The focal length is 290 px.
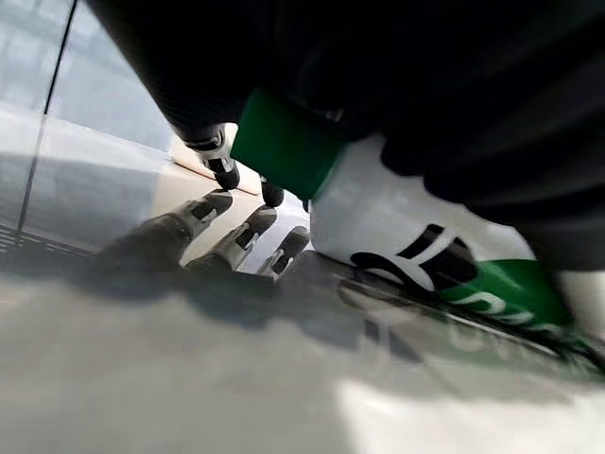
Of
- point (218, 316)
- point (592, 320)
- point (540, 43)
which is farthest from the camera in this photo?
point (592, 320)

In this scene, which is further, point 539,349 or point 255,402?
point 539,349

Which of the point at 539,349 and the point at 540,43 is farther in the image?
the point at 539,349

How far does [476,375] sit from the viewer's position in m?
0.06

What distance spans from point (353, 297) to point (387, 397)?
2.9cm

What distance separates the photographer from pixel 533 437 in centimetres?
6.2

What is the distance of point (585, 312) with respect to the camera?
0.236 ft

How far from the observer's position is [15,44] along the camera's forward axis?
0.38m

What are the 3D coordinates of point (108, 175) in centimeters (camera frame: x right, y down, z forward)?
(-7.2, -2.5, 10.7)

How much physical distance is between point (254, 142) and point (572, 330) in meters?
0.10

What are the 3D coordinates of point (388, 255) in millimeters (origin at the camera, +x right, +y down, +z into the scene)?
(16, 2, 59)

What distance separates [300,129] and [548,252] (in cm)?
5.5

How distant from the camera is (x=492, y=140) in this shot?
0.04m

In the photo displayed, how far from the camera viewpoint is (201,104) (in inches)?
2.54

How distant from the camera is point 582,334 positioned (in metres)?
0.08

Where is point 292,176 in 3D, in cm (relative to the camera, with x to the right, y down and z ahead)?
(-0.3, -1.5, 6.4)

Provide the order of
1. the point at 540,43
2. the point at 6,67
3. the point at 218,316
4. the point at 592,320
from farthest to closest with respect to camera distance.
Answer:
the point at 6,67, the point at 592,320, the point at 218,316, the point at 540,43

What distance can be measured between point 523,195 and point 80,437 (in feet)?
0.22

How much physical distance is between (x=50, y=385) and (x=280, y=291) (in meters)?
0.04

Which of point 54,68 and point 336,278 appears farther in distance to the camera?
point 54,68

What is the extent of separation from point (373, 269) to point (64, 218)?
7.8 cm

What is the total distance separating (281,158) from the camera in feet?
0.21

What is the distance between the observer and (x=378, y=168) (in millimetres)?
57
